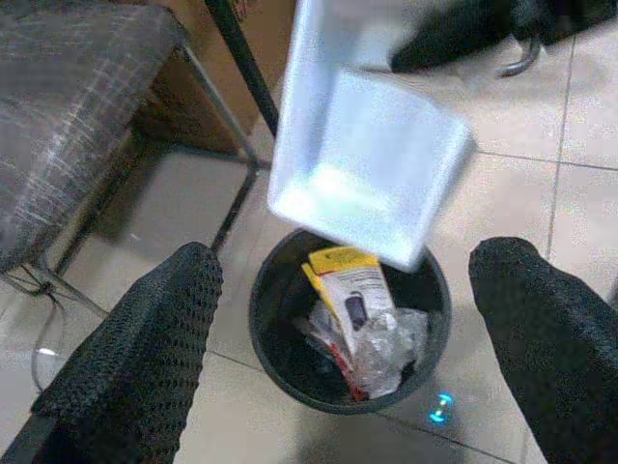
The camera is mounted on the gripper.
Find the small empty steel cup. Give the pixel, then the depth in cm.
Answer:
small empty steel cup not found
Is point column 362, row 157 more in the foreground than point column 160, row 402?
Answer:
no
Judging from the image, how far is point column 372, row 144 from point column 159, row 311, in cm?
Answer:
about 22.8 centimeters
Range to the bin already held crumpled wrappers @ column 363, row 333, in cm?
Answer:
about 60.6 centimeters
